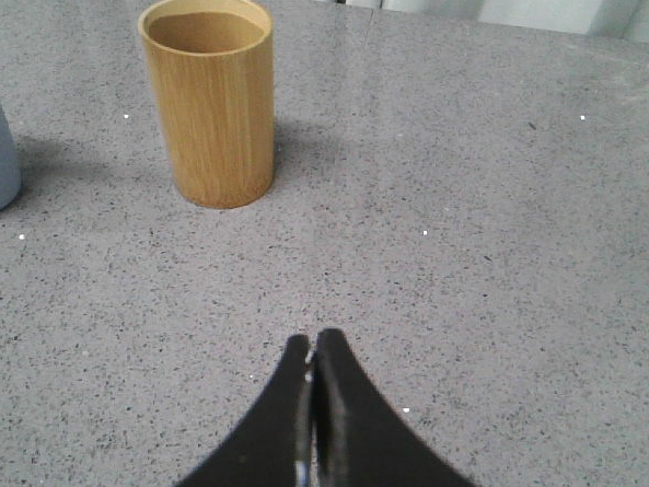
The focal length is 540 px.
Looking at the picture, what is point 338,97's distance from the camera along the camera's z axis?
50.9 cm

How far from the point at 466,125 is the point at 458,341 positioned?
230 millimetres

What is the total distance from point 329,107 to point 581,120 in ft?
0.771

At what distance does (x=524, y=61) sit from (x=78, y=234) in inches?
18.39

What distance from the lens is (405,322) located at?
0.351 metres

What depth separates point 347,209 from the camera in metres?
0.414

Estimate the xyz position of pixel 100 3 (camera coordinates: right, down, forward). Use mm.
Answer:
(-250, -267, 592)

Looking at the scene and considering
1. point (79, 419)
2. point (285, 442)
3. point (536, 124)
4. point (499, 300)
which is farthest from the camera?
point (536, 124)

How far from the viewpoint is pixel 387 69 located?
54.5 centimetres

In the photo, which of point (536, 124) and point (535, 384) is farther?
point (536, 124)

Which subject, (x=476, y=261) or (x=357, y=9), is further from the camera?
(x=357, y=9)

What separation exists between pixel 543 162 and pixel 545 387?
0.214m

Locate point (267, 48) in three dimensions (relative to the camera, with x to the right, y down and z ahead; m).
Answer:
(-0.036, -0.122, 0.334)

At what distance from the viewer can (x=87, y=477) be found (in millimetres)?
279

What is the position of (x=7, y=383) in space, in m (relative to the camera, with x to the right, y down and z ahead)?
(-0.180, 0.079, 0.307)

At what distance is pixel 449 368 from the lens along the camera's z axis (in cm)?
33.2

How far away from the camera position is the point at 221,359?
1.069ft

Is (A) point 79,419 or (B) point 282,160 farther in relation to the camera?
(B) point 282,160

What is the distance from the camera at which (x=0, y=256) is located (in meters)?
0.363

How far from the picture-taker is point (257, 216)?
0.402m

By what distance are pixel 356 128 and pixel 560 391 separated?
0.878ft

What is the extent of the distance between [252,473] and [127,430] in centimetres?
25.9

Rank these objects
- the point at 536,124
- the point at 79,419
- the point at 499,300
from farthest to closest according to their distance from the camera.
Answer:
1. the point at 536,124
2. the point at 499,300
3. the point at 79,419
